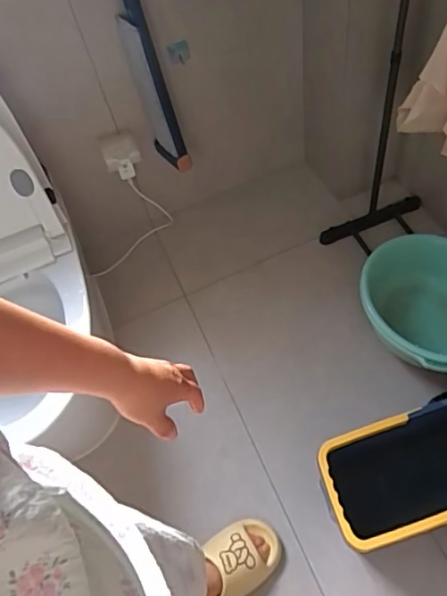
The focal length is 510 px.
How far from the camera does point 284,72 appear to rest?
58.11 inches

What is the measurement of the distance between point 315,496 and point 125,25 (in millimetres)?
1182

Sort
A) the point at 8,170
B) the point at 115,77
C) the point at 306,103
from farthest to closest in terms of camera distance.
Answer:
the point at 306,103, the point at 115,77, the point at 8,170

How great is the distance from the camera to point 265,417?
54.78 inches

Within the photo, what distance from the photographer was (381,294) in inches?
56.08

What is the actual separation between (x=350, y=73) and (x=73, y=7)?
0.827 metres

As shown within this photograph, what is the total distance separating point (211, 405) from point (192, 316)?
0.936ft

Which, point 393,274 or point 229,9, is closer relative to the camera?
point 229,9

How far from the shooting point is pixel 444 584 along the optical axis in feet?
3.804

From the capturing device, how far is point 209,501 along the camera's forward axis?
50.33 inches

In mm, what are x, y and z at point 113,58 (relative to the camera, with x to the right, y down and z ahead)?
(-272, -592, 1203)

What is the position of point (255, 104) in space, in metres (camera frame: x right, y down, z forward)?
(0.105, -0.636, 1.594)

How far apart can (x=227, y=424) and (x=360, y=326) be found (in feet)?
1.483

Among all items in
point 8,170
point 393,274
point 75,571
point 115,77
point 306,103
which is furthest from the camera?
point 306,103

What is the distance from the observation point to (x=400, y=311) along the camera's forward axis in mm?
1425

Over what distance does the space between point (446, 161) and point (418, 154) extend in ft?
0.305

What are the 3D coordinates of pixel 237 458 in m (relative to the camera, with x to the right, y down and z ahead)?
(0.041, 0.378, 1.336)

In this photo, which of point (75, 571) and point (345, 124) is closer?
point (75, 571)

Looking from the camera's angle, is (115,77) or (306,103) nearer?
(115,77)

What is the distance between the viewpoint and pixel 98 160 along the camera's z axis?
152.8 cm

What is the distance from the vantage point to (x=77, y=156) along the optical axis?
4.982 ft

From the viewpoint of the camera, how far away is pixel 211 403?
1.409 m

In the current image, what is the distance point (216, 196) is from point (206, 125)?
24.6 centimetres
